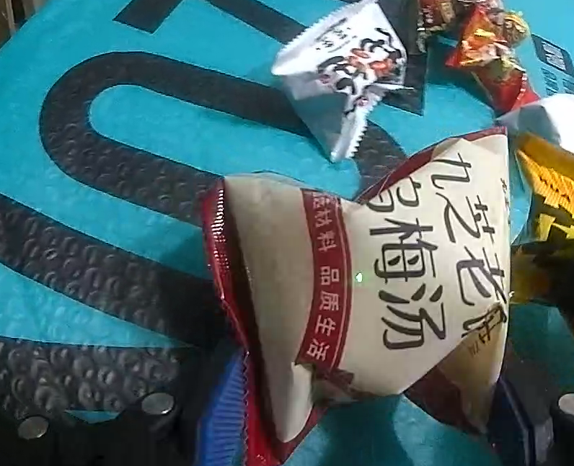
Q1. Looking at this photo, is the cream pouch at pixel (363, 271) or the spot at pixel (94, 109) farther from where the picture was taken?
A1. spot at pixel (94, 109)

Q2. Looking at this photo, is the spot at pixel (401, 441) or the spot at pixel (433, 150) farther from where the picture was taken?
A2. spot at pixel (401, 441)

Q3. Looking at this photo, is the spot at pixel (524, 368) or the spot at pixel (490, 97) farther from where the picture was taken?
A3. spot at pixel (490, 97)

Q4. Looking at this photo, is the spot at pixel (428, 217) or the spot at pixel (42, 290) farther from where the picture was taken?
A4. spot at pixel (42, 290)

